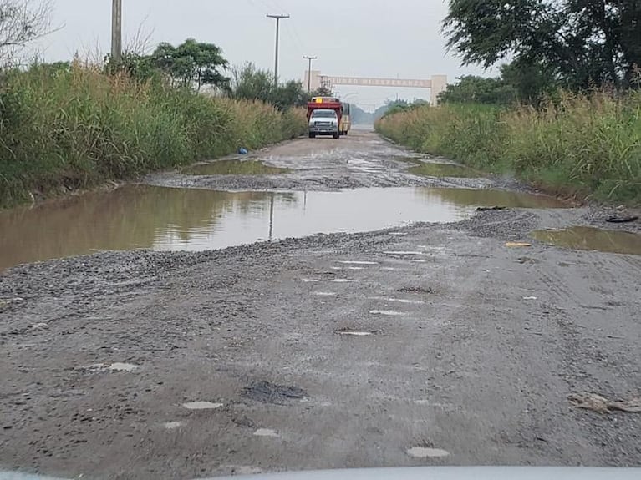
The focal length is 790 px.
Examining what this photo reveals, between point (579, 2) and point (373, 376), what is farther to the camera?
point (579, 2)

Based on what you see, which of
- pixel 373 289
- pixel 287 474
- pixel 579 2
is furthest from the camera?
pixel 579 2

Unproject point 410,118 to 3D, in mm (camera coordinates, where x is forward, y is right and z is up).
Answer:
(42156, 4831, 6530)

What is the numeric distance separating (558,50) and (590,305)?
25295mm

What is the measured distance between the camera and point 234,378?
3861 millimetres

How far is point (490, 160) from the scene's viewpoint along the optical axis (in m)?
21.4

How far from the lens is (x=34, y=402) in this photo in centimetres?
351

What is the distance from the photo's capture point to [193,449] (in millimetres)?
3061

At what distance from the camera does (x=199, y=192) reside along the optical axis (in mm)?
13273

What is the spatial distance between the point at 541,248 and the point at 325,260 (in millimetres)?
2443

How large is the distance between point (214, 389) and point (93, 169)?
409 inches

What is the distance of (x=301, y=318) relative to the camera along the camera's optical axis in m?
5.05

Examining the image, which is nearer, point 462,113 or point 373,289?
point 373,289

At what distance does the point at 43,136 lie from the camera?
37.9 feet

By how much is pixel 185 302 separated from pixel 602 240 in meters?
5.56

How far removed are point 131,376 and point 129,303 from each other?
5.20 feet

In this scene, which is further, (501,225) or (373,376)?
(501,225)

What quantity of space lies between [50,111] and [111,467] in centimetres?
1053

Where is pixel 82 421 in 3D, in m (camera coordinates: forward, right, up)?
(3.31, -1.00, -0.76)

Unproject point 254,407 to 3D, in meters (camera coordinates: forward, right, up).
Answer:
(3.50, -0.29, -0.75)

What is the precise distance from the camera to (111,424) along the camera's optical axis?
329cm

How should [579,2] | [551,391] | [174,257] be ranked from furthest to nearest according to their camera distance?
[579,2] → [174,257] → [551,391]

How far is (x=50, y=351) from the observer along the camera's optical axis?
426 cm
